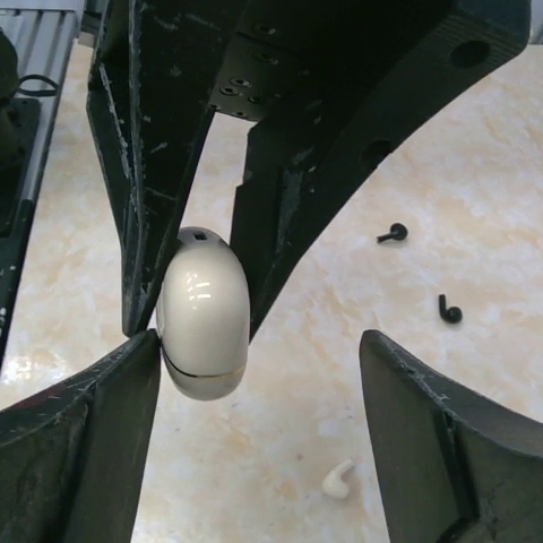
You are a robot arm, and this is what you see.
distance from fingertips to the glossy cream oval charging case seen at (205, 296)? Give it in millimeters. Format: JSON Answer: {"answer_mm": 33}
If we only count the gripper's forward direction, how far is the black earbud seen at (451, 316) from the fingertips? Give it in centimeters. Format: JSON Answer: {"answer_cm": 16.9}
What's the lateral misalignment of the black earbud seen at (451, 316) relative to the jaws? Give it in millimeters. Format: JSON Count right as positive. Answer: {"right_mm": 161}
